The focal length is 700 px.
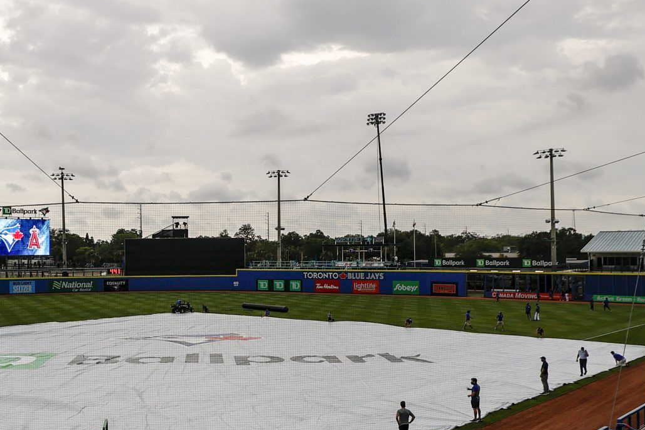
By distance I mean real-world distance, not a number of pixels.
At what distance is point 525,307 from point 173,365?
36411mm

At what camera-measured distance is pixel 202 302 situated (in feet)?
218

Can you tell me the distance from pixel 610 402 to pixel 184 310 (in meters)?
36.4

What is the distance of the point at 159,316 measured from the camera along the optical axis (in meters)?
55.5

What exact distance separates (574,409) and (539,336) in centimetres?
1616

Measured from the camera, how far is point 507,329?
50.5 m

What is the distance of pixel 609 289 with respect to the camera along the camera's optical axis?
72.1 meters

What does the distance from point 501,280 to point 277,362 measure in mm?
48006

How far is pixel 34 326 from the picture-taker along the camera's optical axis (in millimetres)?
46804

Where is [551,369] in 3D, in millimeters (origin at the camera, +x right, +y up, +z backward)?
(10483, -7502, -36155)

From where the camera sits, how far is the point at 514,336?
1862 inches

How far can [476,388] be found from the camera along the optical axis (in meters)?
25.7

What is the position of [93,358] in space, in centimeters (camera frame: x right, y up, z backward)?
(-1188, -740, -3433)

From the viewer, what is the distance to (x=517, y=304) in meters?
68.4

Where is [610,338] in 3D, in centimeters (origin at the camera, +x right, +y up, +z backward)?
(1697, -776, -4718)

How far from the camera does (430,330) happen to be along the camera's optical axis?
49.4 metres
